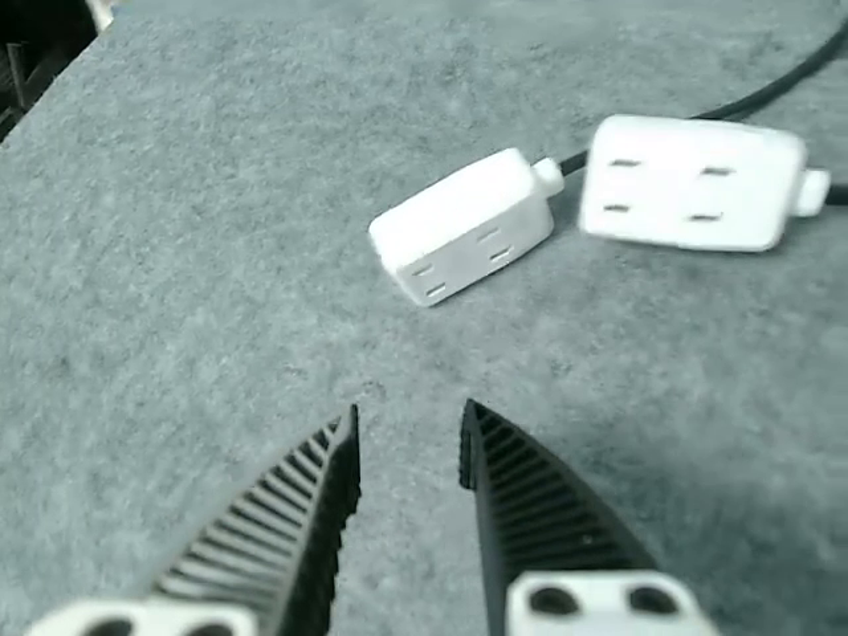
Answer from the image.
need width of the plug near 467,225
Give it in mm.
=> My estimate is 31 mm.
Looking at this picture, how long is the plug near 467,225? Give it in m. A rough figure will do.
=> 0.06 m or so.
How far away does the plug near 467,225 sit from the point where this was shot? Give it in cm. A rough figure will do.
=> The plug near 467,225 sits about 17 cm away.
